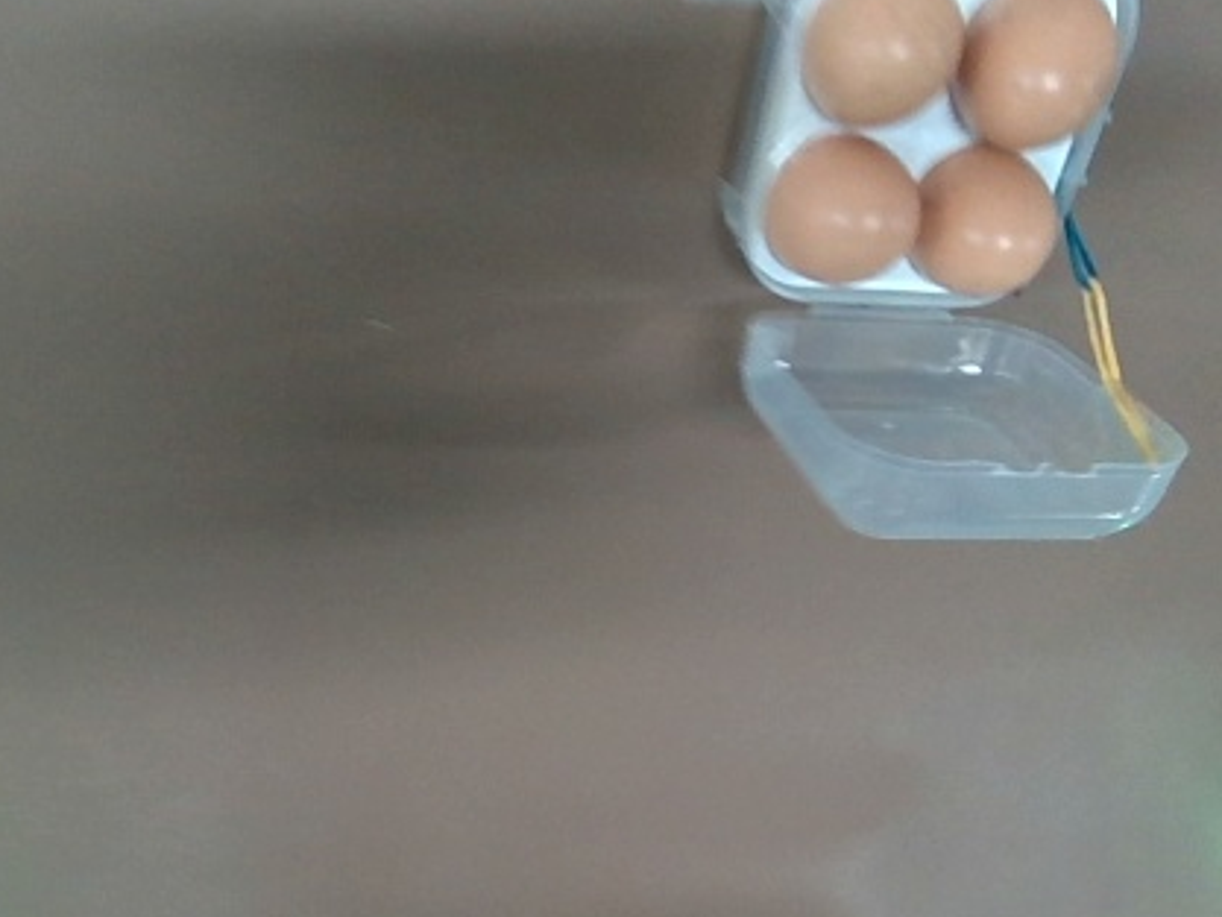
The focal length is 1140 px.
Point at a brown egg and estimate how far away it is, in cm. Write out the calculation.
Pixel: (883, 36)
Edges: (804, 42), (962, 42)
Size in pixels = 962 - 804 = 158 px
Physical size ~ 4.3 cm
Distance from the camera = focal length * physical size / size in pixels = 1140 * 4.3 / 158 = 31.0 cm
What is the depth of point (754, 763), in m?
0.535
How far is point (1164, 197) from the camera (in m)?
0.389
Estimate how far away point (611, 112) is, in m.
0.343
